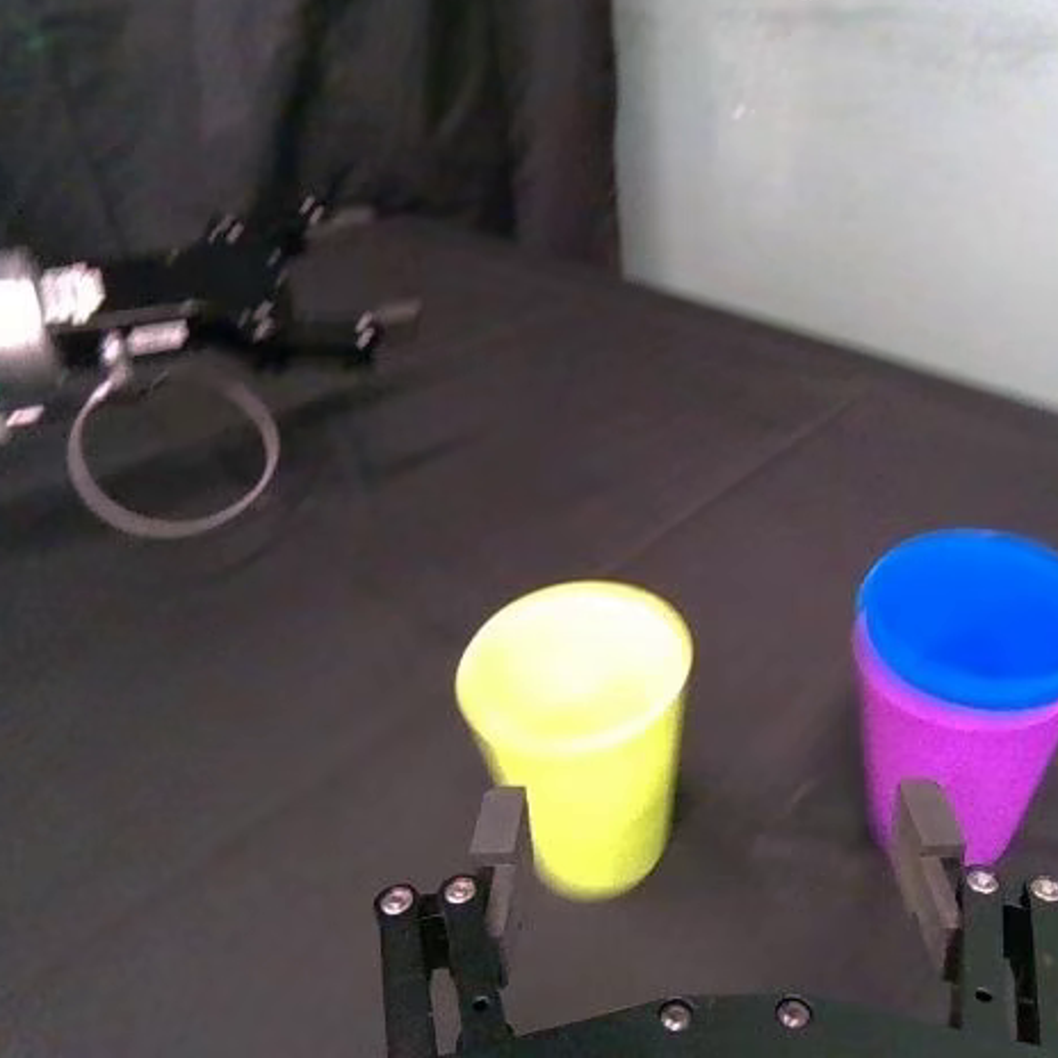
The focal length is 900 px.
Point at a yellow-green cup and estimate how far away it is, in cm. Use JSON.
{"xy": [596, 785], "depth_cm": 24.0}
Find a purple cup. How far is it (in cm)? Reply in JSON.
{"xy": [988, 755], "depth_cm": 23.6}
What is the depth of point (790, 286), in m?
0.958
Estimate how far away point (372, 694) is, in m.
0.362
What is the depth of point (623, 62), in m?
0.980
